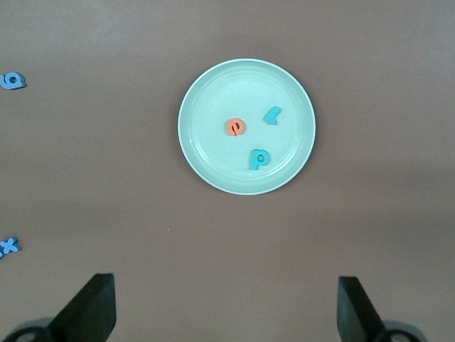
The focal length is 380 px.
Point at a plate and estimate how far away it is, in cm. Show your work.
Pixel: (247, 118)
Edges: (178, 126), (315, 126)
Apparent span = 315 - 178 = 137 px
Actual span ≈ 19.8 cm
Depth = focal length * actual span / apparent span = 380 * 19.8 / 137 = 54.9 cm
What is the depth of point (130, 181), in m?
0.595
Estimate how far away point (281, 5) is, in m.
0.539
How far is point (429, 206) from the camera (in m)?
0.584
